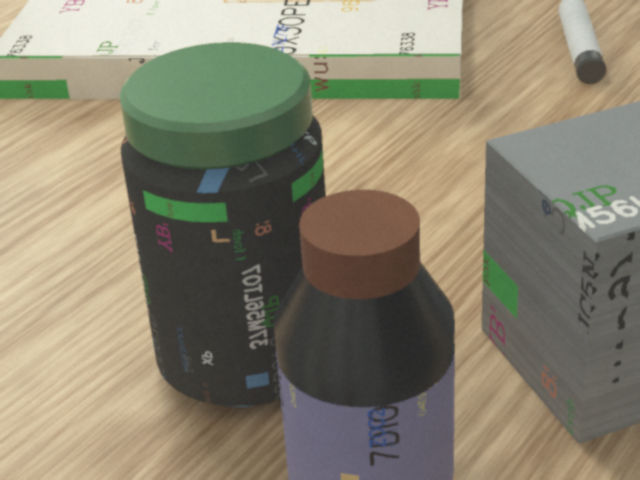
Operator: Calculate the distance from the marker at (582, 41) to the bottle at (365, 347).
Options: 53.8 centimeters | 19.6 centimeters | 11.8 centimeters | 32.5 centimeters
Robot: 32.5 centimeters
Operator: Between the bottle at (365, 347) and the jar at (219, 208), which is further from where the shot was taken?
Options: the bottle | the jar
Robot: the jar
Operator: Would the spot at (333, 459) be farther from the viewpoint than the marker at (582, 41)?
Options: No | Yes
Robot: No
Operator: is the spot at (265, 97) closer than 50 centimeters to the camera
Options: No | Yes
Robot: Yes
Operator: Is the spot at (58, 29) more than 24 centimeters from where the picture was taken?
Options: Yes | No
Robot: Yes
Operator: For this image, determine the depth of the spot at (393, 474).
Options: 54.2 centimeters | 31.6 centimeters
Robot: 31.6 centimeters
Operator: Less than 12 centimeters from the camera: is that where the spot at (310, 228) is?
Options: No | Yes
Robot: No
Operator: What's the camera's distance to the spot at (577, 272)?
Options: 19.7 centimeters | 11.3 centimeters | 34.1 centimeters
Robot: 34.1 centimeters
